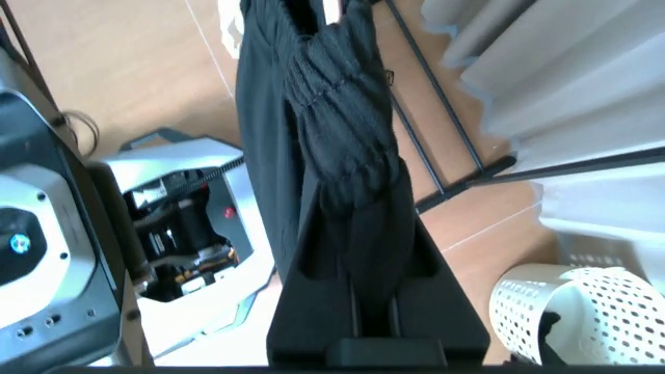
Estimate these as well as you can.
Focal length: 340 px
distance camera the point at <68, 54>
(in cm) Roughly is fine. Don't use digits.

one hundred twenty centimetres

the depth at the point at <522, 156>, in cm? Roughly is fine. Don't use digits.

one hundred fifteen centimetres

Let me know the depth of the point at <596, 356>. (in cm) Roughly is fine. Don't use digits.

one hundred six centimetres

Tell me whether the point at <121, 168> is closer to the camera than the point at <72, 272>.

no

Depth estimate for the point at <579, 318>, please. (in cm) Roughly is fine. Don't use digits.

one hundred fifteen centimetres

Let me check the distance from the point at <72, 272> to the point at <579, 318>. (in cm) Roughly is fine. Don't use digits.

one hundred forty-three centimetres

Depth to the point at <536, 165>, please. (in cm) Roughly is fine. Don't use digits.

one hundred five centimetres

